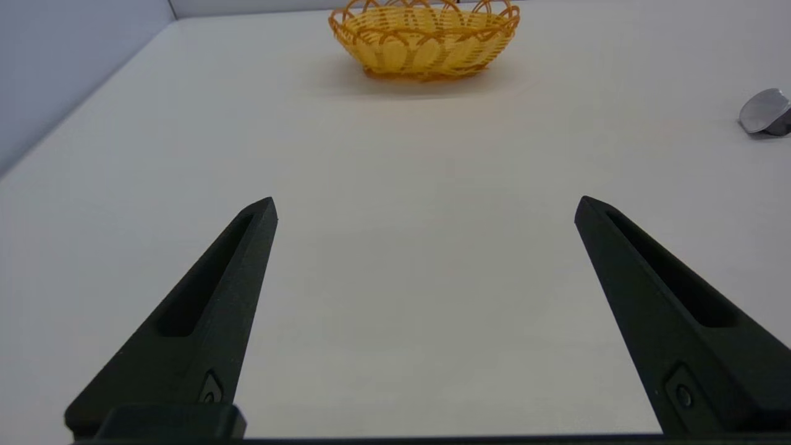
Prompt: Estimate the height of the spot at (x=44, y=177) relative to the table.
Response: It's 0.0 inches up.

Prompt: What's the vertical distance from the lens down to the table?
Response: The camera is at 7.1 inches.

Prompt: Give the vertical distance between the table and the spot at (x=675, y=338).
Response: It's 4.3 inches up.

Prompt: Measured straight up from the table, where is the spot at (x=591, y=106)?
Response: Its height is 0.0 inches.

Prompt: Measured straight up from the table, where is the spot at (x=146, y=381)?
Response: Its height is 4.7 inches.

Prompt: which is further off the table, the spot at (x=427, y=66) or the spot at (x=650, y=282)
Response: The spot at (x=650, y=282) is higher.

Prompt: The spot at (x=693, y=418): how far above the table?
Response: It's 4.0 inches up.

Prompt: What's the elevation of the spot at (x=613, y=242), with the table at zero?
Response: It's 4.2 inches up.

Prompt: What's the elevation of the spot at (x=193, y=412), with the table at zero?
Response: It's 4.8 inches up.

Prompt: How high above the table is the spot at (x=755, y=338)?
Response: Its height is 4.5 inches.

